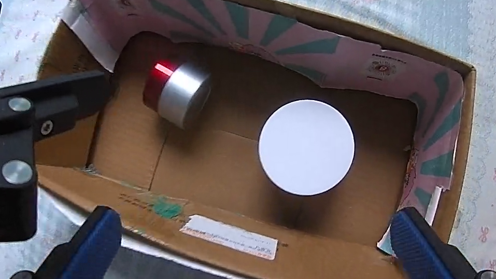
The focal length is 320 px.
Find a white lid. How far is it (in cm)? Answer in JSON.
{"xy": [306, 140], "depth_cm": 21.8}
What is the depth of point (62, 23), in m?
0.212
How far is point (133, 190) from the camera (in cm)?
24.6
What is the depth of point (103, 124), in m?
0.289
